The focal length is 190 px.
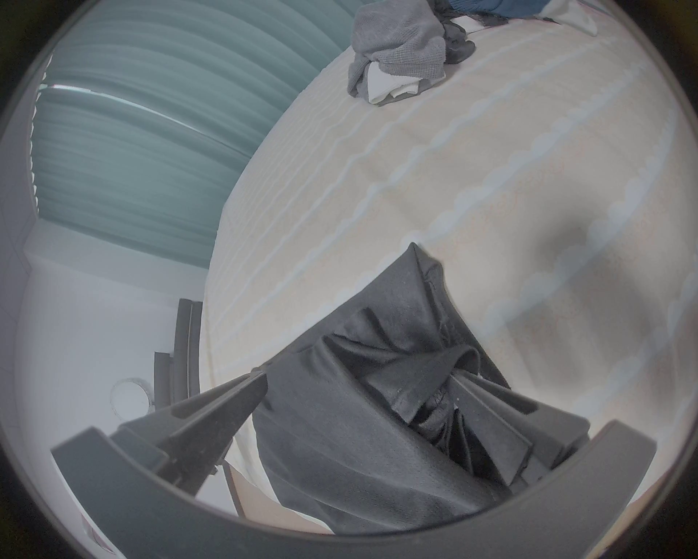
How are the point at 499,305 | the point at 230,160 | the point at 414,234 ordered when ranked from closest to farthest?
the point at 499,305 < the point at 414,234 < the point at 230,160

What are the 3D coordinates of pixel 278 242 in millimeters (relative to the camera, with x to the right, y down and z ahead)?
(-125, -65, 319)

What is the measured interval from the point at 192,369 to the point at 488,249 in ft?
8.02

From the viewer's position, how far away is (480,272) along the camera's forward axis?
109mm

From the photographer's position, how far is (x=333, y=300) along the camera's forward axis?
0.20m

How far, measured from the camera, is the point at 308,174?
309 millimetres

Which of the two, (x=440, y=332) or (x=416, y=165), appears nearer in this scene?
(x=440, y=332)

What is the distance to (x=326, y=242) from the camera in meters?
0.22

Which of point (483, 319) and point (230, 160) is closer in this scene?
point (483, 319)

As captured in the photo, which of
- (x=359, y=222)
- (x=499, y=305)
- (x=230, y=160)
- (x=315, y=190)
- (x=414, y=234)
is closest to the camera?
(x=499, y=305)

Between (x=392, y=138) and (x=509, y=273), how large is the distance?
7.54 inches

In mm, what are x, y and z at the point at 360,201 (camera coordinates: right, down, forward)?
(13, -86, 199)

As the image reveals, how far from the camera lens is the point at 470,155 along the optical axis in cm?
12.3

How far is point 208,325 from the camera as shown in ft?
2.09

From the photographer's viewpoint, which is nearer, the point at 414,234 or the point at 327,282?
the point at 414,234

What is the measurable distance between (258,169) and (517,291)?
86.6 centimetres

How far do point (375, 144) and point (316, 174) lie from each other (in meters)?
0.12

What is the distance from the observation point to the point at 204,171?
1148mm

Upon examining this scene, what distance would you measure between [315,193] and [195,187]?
1.72m

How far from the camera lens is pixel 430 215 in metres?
0.14

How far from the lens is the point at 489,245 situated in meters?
0.11

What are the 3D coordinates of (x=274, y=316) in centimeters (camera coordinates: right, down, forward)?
(-11.4, 5.6, 27.3)

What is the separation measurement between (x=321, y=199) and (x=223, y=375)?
0.49m
